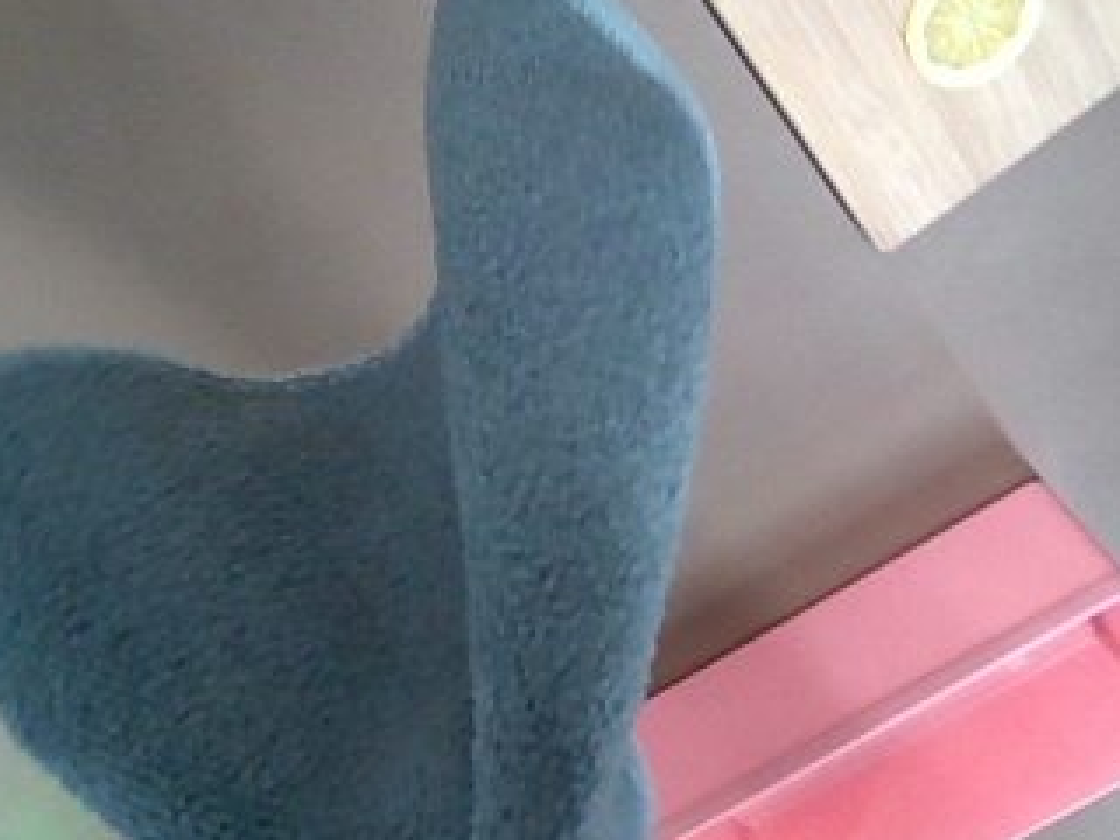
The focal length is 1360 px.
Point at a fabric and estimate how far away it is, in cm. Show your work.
Pixel: (320, 624)
Edges: (94, 808), (706, 328)
Apparent size = sqrt((706 - 94)^2 + (808 - 328)^2) = 778 px
Physical size ≈ 9.8 cm
Distance from the camera = focal length * physical size / apparent size = 1360 * 9.8 / 778 = 17.1 cm
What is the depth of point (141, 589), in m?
0.18
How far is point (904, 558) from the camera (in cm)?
84.6
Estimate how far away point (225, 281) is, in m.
0.55
